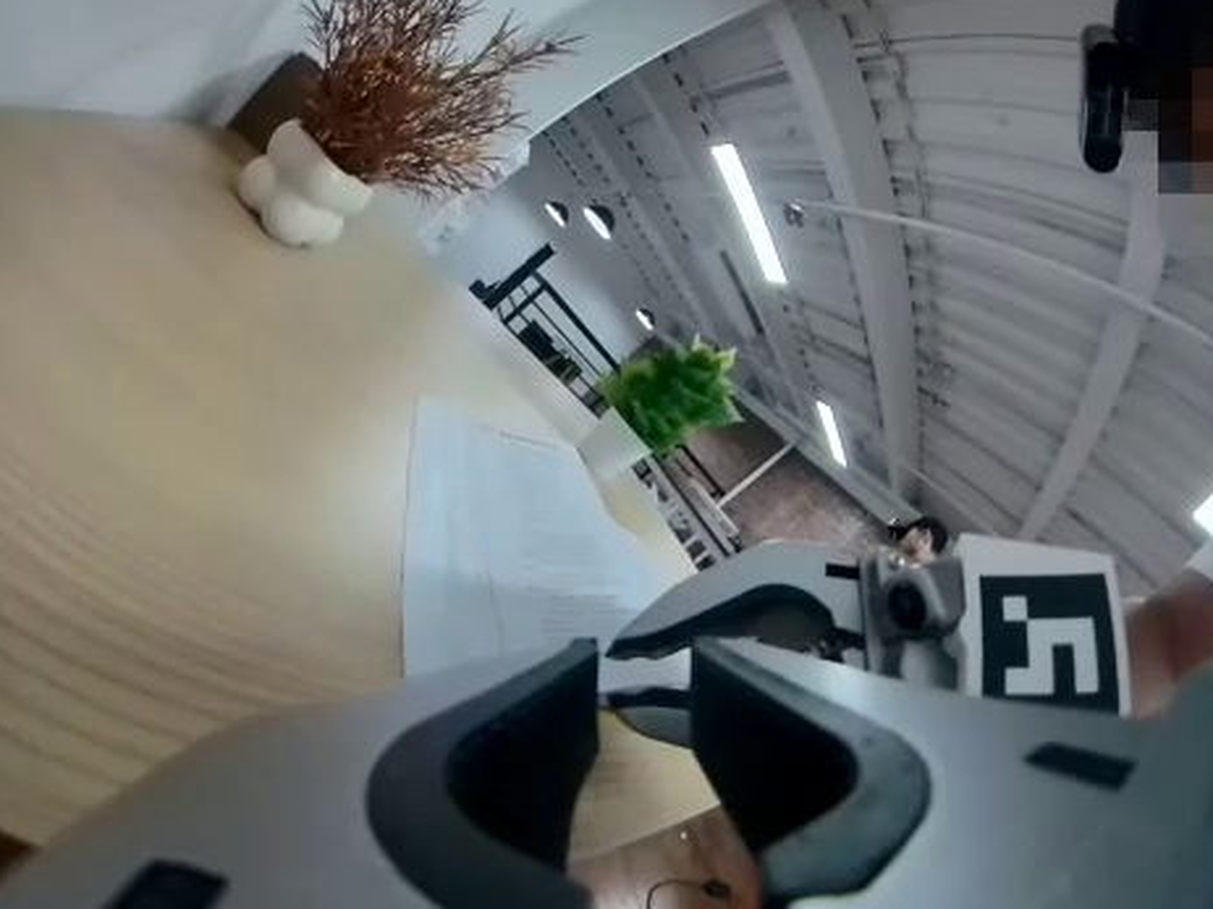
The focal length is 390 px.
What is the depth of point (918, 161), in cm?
168.6
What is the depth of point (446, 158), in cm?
28.0
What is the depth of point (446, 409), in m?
0.325
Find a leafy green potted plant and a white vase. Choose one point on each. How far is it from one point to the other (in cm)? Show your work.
Leafy green potted plant: pixel (666, 394), depth ≈ 63.2 cm
White vase: pixel (614, 446), depth ≈ 63.7 cm
Gap across the image ≈ 12.0 cm
Depth gap = 63.7 - 63.2 = 0.5 cm
Total distance = √(gap across the image² + depth gap²) = √(12.0² + 0.5²) = 12.0 cm
